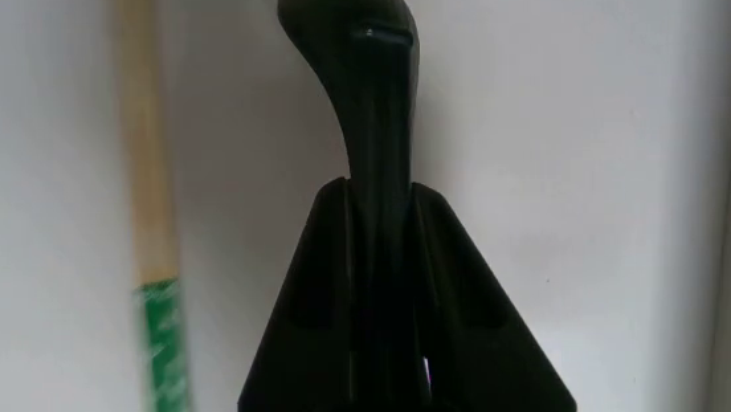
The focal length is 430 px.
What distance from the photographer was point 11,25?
15.5cm

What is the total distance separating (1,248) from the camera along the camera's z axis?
16.4 cm

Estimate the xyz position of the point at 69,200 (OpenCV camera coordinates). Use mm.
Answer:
(-119, -2, 169)

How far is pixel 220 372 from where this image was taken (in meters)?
0.181

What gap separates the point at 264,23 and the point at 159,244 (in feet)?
0.313

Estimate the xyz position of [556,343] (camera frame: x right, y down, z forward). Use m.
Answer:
(0.085, 0.062, 0.197)

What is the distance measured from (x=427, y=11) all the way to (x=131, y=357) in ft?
0.600

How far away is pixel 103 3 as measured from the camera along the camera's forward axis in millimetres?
155

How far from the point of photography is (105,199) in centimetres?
17.1

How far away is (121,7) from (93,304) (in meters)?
0.117

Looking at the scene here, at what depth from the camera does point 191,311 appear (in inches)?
6.97

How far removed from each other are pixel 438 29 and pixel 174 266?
13.9cm

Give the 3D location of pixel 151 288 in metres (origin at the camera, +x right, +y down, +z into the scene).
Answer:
(-0.088, 0.034, 0.173)

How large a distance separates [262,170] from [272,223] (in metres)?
0.022

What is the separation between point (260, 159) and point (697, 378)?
218 mm

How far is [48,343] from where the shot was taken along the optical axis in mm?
170

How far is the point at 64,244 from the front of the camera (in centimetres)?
16.9

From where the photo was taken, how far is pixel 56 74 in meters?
0.160
